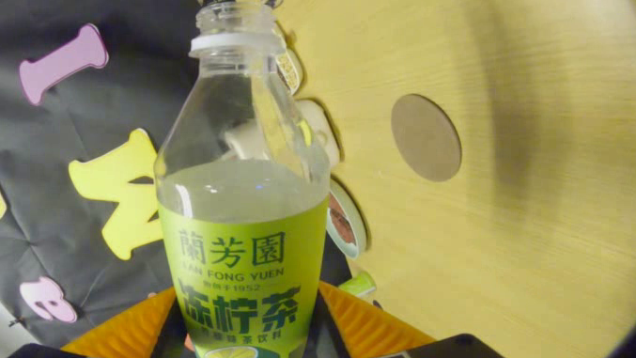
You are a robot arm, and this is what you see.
**the depth at point (288, 284) (cm)? Tell me briefly.**
It's about 9.7 cm away.

**Point (331, 328) to point (238, 355), how far (cm)? Tell me briefly.**
Around 4.1 cm.

**What's the additional depth of point (405, 91) compared with point (238, 355) (cm)? Tell me briefly.**
Something like 23.3 cm.

**From the camera, how far is point (198, 284) (cm)? Tell me briefly.**
The depth is 8.9 cm.

**Do you think point (346, 113) or point (331, 328) is closer to the camera? Tell me briefly.**
The nearer one is point (331, 328).

**What's the z-distance of point (166, 324) from the camera (cm)? Tell me briefly.**
Maybe 9.3 cm.

